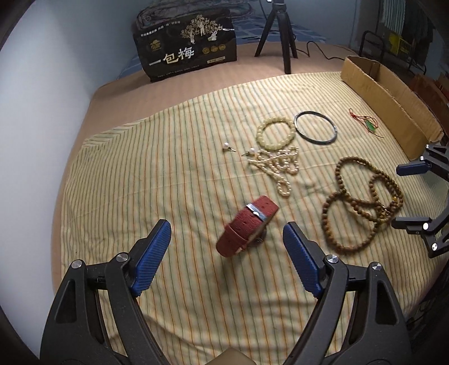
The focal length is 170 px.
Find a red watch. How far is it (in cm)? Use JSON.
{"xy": [250, 222], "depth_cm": 12.4}
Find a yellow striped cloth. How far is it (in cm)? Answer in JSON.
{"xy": [164, 165], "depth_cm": 22.3}
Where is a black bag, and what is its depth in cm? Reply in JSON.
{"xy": [197, 41], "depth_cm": 31.0}
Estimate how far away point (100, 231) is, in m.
0.185
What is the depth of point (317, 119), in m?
0.232
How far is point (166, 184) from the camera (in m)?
0.208
